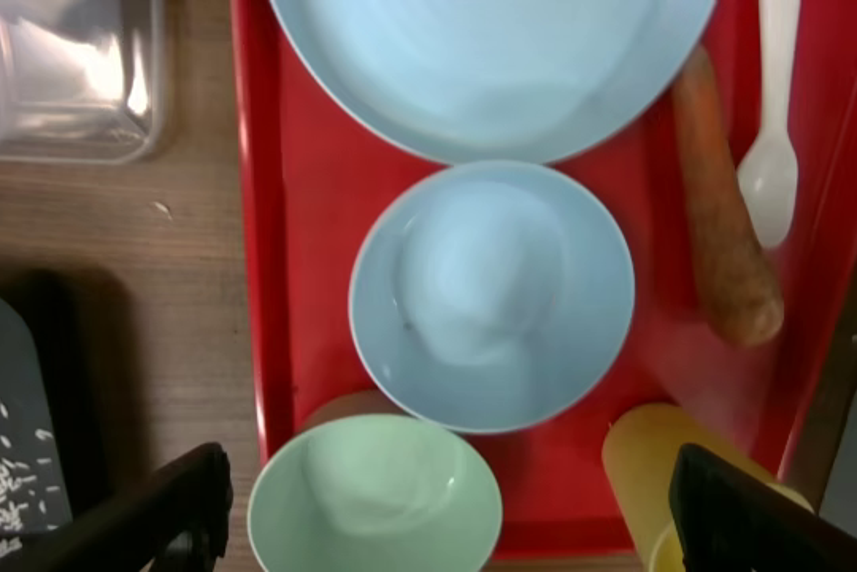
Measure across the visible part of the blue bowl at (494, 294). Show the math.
Actual size ≈ 11.8 cm
Opposite edges: (349, 297), (634, 297)
Size in pixels = 634 - 349 = 285 px
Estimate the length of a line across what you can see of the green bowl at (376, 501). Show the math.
Actual size ≈ 11.3 cm
Opposite edges: (251, 492), (499, 492)
Size in pixels = 499 - 251 = 248 px
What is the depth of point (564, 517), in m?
0.312
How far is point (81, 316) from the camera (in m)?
0.245
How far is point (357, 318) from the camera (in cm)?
21.0
